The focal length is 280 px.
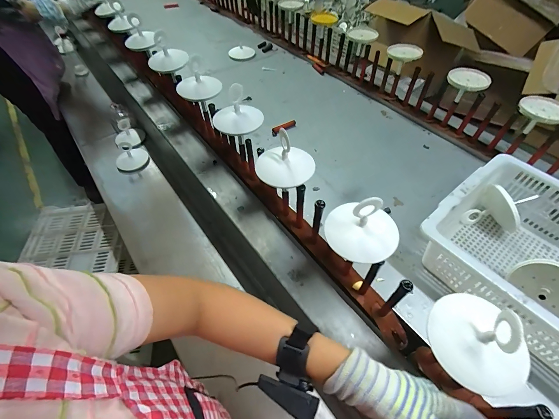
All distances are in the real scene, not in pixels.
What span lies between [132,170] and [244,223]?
60.5 centimetres

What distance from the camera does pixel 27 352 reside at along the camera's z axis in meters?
0.18

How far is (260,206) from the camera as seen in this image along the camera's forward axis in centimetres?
76.0

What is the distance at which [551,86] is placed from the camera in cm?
174.0

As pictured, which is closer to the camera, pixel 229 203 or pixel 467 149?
pixel 229 203

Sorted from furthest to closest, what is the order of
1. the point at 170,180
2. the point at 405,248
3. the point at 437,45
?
1. the point at 437,45
2. the point at 170,180
3. the point at 405,248

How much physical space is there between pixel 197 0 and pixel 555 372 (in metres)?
2.03

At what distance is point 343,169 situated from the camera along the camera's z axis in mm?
857

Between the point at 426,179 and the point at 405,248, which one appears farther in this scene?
the point at 426,179

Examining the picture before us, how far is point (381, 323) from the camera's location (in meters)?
0.56

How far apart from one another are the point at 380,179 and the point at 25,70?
1424 mm

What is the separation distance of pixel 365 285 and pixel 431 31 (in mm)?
1698

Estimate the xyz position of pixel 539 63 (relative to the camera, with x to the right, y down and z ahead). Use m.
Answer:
(1.660, -0.933, 1.788)

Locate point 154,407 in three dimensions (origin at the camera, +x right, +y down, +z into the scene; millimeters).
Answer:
(-109, 173, 246)

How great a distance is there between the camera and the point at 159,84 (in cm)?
106.9

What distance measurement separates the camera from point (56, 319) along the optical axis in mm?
203

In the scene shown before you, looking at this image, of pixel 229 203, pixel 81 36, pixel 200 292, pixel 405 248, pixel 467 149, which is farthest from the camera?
pixel 81 36

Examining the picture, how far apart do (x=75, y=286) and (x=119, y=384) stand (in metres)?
0.09

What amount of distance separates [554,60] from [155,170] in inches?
94.97

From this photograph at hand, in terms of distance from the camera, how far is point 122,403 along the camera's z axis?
222mm

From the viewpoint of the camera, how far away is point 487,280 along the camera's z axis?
1.614ft

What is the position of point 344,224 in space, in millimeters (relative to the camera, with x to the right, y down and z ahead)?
(114, 26, 489)
